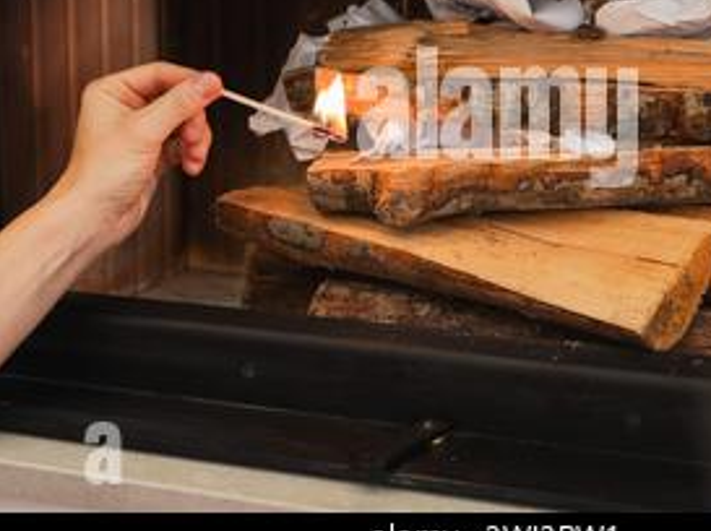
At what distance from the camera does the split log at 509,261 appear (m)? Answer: ~1.300 m
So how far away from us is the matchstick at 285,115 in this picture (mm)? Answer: ~1103 mm
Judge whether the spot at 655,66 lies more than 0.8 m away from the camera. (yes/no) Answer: yes
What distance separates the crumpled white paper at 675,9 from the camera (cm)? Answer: ~143.1 cm
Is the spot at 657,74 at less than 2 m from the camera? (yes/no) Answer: yes
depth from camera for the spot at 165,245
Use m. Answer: ~1.603 m
